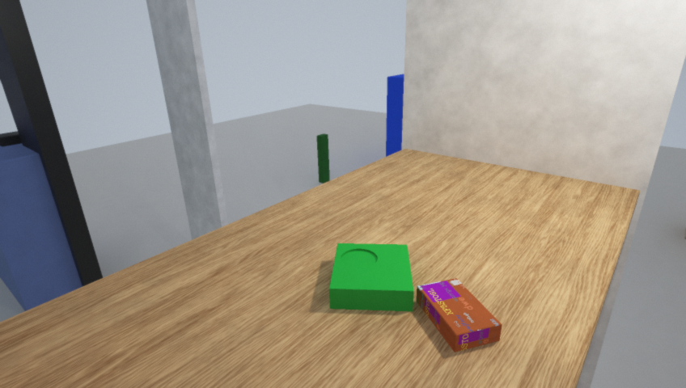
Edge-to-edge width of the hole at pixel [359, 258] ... 2.0 in
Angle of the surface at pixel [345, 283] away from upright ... 90 degrees
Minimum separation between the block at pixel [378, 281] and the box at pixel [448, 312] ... 0.2 in
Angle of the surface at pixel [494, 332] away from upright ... 0 degrees
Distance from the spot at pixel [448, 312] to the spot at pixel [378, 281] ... 3.5 in
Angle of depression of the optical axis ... 22 degrees
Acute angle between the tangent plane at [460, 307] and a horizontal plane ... 0 degrees
